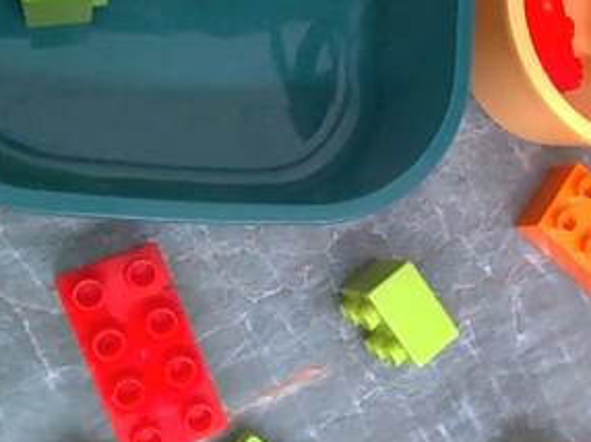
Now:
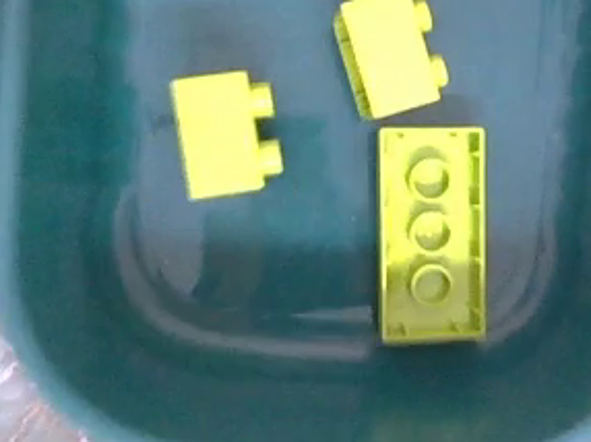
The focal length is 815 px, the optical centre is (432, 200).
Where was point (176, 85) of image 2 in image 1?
out of view
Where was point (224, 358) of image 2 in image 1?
[51, 179]
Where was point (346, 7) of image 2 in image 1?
out of view
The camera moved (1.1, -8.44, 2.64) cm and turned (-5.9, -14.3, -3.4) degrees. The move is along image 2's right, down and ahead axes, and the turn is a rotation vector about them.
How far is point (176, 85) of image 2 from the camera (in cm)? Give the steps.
Match in image 1: out of view, so can't triangulate
Depth by eye ≈ 21.0 cm
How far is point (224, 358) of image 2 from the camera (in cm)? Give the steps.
Match in image 1: (51, 179)
Lens distortion: small
With the camera's turn undone = (51, 179) rotated by (5.9, 14.3, 3.4) degrees = (279, 84)
Parallax in y = 84 - 358 = -274 px
Pixels from centre = 84 - 200 = -116 px
Depth = (focal length * move down - pixels from centre * move ahead) / parallax = (815 * (-8.44) - (-116) * 2.64) / (-274) = (-6878.6 - (-306.24)) / (-274) = -6572.36 / (-274) = 24.0 cm
